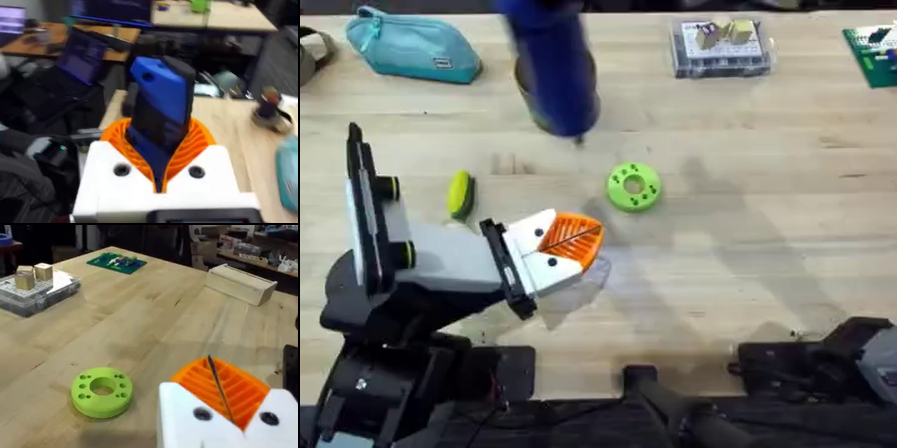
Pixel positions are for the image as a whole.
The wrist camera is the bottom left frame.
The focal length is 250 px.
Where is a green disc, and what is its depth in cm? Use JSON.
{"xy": [101, 390], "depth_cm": 37.5}
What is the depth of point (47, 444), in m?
0.298
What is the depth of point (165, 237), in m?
1.722
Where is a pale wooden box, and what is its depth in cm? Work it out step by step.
Position in the image: (241, 282)
Edge pixels: (207, 273), (270, 295)
Apparent size = sqrt((270 - 207)**2 + (295 - 273)**2) = 67 px
Real size ~ 20.0 cm
Distance = focal length * real size / apparent size = 250 * 20.0 / 67 = 74.6 cm
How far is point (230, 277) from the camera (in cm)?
75.1
